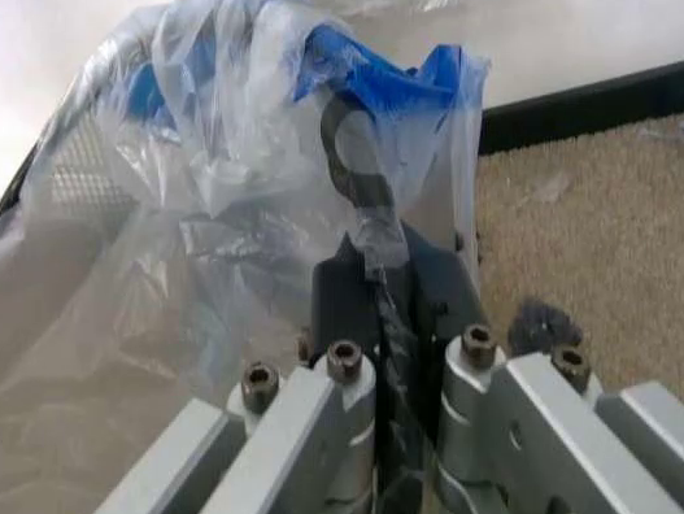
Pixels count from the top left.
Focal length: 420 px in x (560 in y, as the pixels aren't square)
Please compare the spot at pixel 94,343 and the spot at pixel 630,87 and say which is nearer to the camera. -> The spot at pixel 94,343.
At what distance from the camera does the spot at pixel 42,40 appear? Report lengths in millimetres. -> 508mm.
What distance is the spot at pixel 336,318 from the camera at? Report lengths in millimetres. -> 94mm.
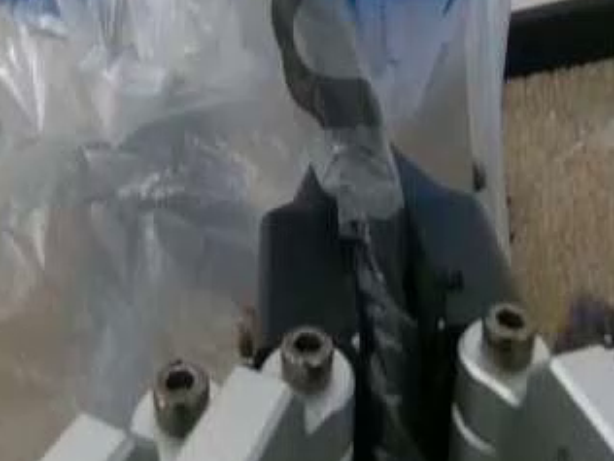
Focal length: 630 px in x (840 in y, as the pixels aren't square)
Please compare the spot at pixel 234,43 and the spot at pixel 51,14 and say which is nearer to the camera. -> The spot at pixel 234,43.
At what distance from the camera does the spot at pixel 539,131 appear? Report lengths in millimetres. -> 508mm.
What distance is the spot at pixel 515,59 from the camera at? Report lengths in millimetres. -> 524mm.
